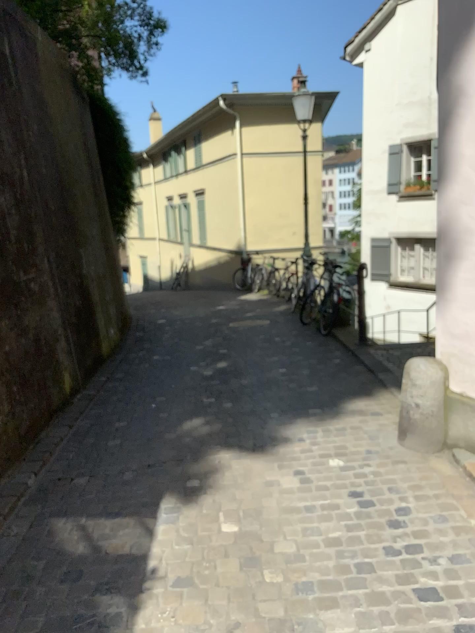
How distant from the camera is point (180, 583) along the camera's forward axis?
2213mm

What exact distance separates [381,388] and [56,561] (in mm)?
3054

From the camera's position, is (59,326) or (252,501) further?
(59,326)

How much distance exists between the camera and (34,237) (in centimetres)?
464

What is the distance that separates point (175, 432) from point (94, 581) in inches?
66.5

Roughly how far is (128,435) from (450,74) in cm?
316

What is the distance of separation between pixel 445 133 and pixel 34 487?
3167 mm

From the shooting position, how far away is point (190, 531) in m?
2.59

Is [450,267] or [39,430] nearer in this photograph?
[450,267]

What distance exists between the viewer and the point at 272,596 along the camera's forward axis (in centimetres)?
210

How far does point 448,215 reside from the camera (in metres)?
3.07

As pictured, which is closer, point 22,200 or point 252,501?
point 252,501

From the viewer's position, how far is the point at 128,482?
10.4 ft

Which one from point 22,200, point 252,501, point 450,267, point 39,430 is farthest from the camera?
point 22,200

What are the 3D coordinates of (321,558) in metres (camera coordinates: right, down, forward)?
(0.36, 1.05, 2.30)

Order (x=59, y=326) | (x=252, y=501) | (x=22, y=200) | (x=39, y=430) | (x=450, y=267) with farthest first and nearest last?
1. (x=59, y=326)
2. (x=22, y=200)
3. (x=39, y=430)
4. (x=450, y=267)
5. (x=252, y=501)

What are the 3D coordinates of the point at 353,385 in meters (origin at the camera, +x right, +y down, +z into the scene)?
(1.02, 0.63, 4.75)

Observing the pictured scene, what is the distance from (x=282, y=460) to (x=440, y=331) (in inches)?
48.9

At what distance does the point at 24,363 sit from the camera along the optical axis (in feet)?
12.6

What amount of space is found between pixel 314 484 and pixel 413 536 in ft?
2.17

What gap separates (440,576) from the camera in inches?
84.4

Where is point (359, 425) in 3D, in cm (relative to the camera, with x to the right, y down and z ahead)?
(85, 78, 378)

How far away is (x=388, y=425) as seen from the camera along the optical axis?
3746mm
